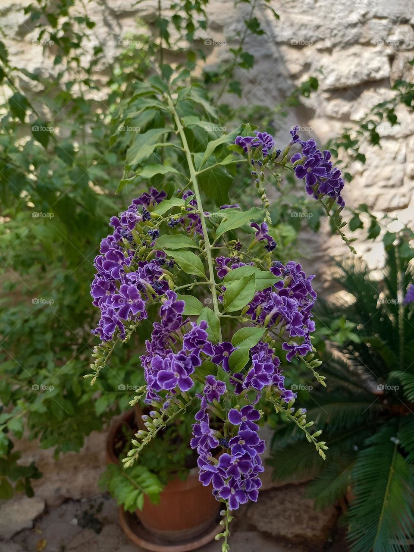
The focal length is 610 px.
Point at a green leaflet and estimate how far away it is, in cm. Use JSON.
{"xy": [258, 275], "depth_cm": 32.0}
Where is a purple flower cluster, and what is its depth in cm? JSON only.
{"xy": [118, 276], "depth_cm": 31.8}
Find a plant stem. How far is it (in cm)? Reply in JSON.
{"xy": [200, 206], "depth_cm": 33.7}
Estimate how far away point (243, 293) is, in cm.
29.9
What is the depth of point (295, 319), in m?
0.31
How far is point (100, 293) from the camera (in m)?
0.32
